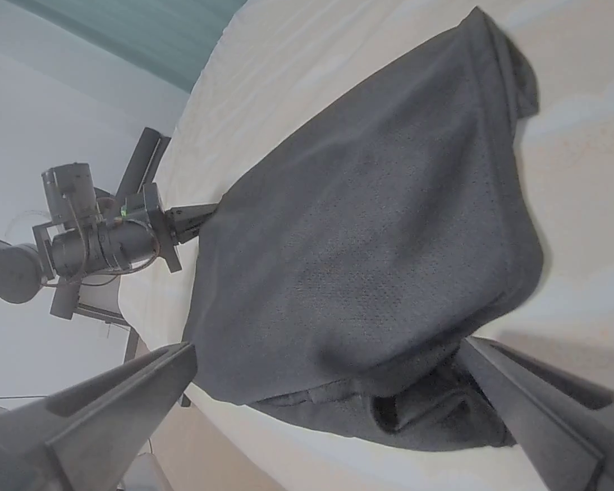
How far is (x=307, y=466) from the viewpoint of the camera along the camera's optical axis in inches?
5.96

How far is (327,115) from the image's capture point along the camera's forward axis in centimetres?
18.7

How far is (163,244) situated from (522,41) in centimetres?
35.4

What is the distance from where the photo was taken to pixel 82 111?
1.829 m

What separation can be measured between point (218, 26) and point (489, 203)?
2169 mm

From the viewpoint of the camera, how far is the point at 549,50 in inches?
3.71

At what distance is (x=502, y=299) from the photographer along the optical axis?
0.095 meters

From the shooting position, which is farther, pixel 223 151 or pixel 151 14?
pixel 151 14

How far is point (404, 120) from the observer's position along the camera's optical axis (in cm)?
13.1

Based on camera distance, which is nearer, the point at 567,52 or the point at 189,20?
the point at 567,52

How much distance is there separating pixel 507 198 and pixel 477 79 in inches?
2.44

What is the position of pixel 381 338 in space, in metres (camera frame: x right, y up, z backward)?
(0.030, -0.038, -0.116)

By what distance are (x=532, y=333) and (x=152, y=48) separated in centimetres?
264.0

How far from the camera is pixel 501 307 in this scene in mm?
97

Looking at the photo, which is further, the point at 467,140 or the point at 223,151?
the point at 223,151

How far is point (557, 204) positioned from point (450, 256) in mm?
49

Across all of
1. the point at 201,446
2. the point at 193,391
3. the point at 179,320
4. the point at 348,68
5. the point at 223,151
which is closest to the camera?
the point at 348,68

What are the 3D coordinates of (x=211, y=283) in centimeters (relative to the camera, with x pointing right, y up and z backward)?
(-8.9, -3.7, -26.7)

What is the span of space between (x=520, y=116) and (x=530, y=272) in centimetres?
7.0

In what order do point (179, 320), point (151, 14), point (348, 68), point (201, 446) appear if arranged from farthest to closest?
point (151, 14)
point (201, 446)
point (179, 320)
point (348, 68)

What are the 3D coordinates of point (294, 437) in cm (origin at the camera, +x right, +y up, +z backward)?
(-0.8, -11.8, -16.4)

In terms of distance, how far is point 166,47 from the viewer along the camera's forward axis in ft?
5.828

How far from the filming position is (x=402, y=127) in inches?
5.17
